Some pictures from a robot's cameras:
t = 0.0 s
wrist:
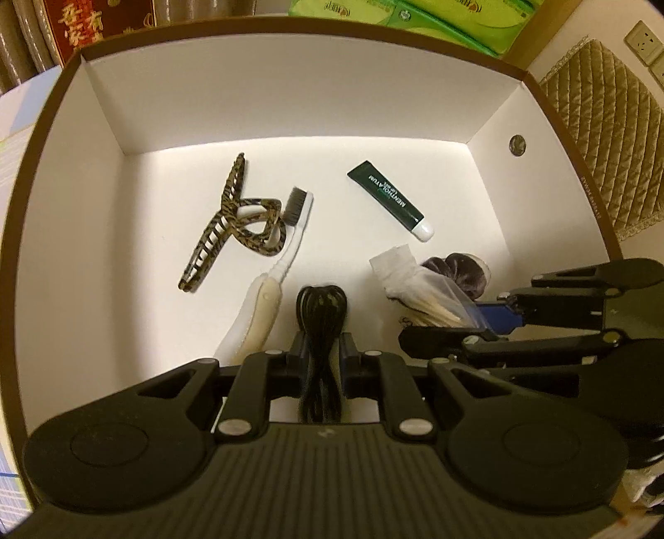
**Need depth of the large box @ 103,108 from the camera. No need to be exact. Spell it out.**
Six inches

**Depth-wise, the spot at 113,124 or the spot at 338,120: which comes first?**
The spot at 113,124

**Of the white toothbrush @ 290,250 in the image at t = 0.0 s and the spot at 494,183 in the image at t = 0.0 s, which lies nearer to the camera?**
The white toothbrush @ 290,250 in the image at t = 0.0 s

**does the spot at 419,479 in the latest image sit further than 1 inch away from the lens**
Yes

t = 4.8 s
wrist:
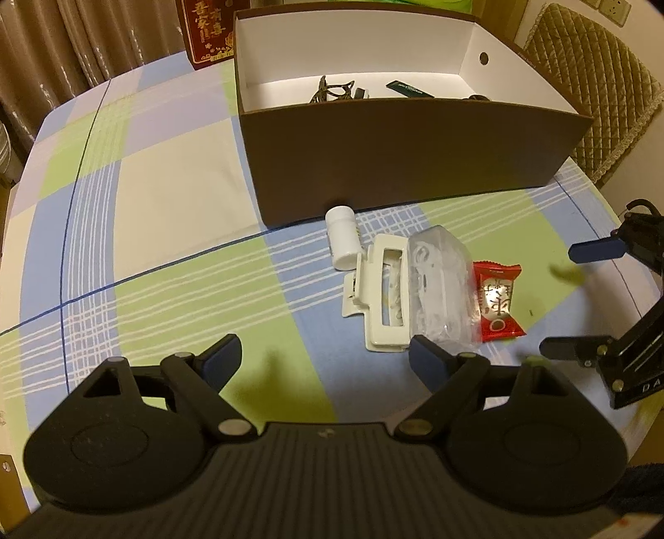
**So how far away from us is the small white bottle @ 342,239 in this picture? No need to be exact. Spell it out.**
Ten inches

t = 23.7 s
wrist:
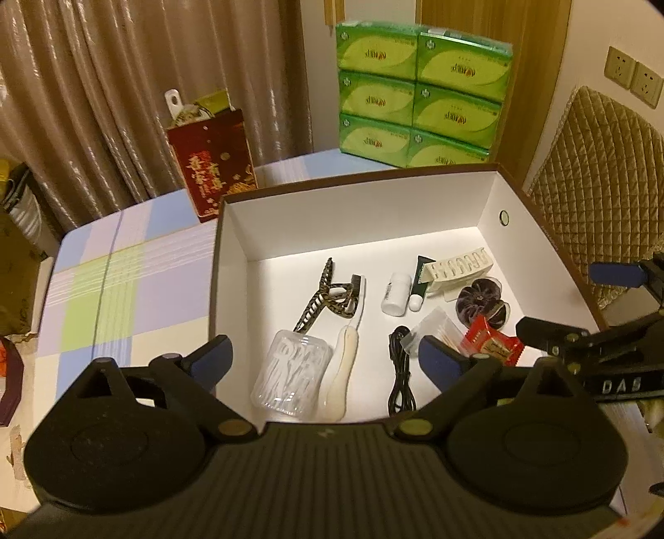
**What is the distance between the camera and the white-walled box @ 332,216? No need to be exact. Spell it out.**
Fifteen inches

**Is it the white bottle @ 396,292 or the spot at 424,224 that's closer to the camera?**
The white bottle @ 396,292

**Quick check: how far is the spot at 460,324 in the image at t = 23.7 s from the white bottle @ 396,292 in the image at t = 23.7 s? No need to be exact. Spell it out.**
Four inches

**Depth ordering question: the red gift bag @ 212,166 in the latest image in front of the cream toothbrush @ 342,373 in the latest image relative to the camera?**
No

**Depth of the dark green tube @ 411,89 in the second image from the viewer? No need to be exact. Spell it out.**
Fifteen inches

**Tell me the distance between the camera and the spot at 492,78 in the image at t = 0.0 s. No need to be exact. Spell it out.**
Eight inches

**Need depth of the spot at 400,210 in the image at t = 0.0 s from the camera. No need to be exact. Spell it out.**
Ten inches

